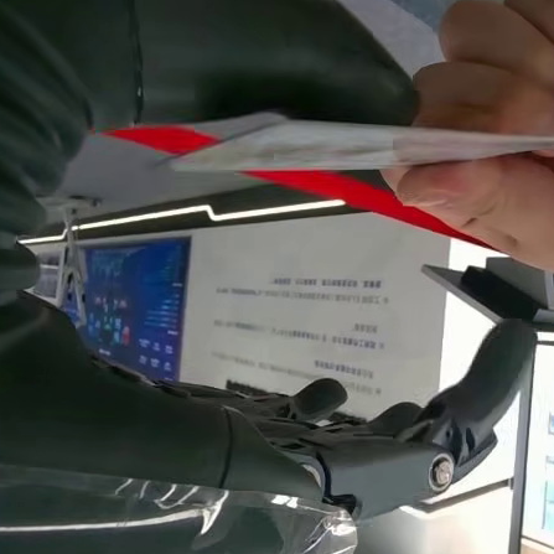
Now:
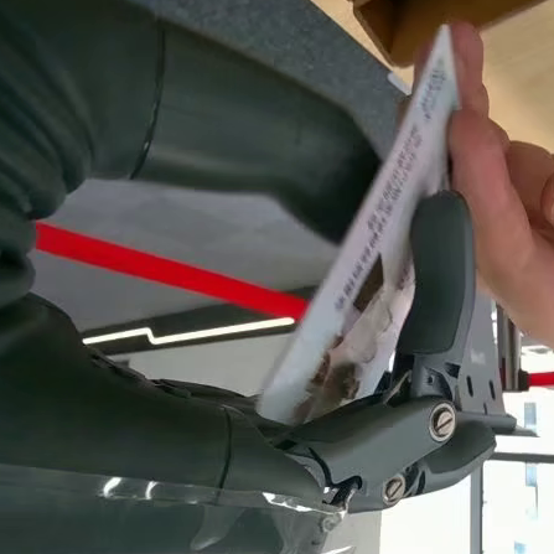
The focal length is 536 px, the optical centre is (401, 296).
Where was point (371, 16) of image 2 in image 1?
out of view
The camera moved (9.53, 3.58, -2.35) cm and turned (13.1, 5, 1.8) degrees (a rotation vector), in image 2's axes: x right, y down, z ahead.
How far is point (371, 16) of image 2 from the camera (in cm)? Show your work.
Match in image 1: out of view, so can't triangulate
Estimated depth ~ 23.4 cm
